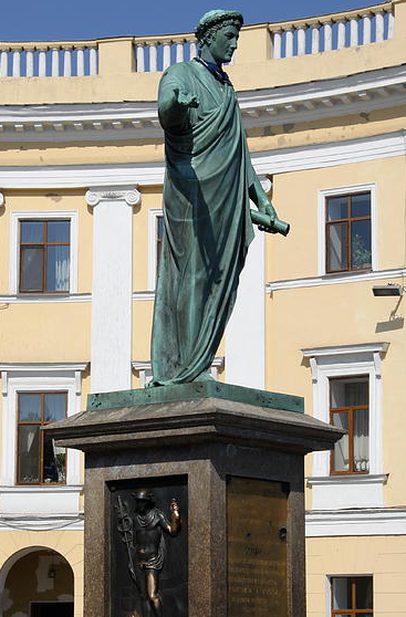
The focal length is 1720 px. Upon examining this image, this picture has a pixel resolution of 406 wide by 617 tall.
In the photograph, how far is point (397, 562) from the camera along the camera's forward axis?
30784 millimetres

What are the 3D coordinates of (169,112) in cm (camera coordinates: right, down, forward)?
(-22, -132, 1172)

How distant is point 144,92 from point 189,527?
2443cm

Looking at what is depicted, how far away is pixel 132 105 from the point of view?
34.3 m

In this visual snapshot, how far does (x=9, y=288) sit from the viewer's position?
34.7 meters

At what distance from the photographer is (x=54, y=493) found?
3386 cm

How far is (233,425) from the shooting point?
1094cm

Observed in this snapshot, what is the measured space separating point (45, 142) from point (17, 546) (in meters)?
8.19

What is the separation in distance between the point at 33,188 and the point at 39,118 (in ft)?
4.62

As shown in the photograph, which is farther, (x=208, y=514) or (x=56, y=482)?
(x=56, y=482)

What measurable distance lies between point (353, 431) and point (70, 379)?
5.90 metres

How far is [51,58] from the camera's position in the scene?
35.5 metres

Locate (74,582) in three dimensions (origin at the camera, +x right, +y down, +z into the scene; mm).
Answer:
(-2575, 5488, 34435)

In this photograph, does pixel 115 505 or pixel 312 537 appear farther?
pixel 312 537

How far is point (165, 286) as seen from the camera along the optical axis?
1212 cm

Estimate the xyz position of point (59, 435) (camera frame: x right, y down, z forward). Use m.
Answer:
(-0.97, 0.86, 11.65)

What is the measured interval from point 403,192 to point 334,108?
90.6 inches

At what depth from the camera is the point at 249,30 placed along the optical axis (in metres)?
34.2

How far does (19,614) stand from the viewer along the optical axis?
1381 inches

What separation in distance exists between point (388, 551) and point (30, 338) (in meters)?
8.53
